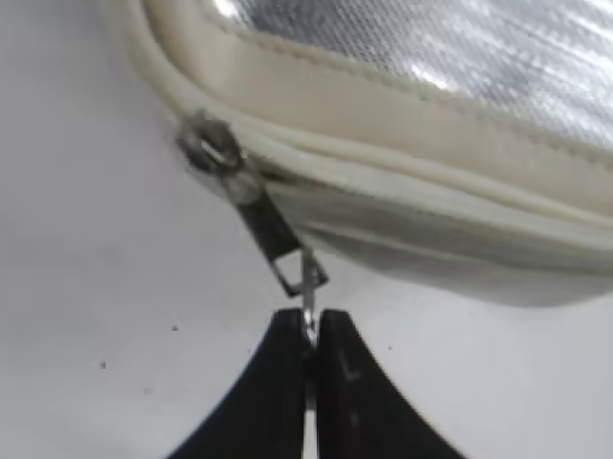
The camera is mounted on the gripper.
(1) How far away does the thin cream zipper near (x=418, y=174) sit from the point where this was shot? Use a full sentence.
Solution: The depth at the thin cream zipper near (x=418, y=174) is 0.094 m.
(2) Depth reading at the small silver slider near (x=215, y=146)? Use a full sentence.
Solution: Along the camera's viewing axis, the small silver slider near (x=215, y=146) is 0.089 m out.
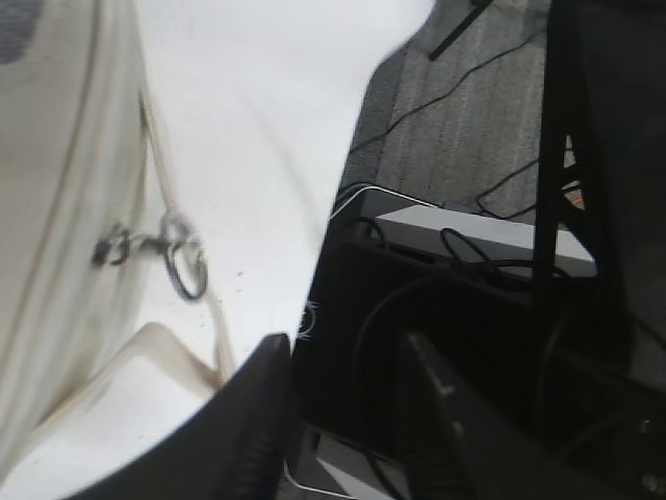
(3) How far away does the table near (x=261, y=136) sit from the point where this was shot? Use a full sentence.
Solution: The depth at the table near (x=261, y=136) is 0.258 m.
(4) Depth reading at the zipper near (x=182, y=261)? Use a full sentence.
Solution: Along the camera's viewing axis, the zipper near (x=182, y=261) is 0.244 m out.
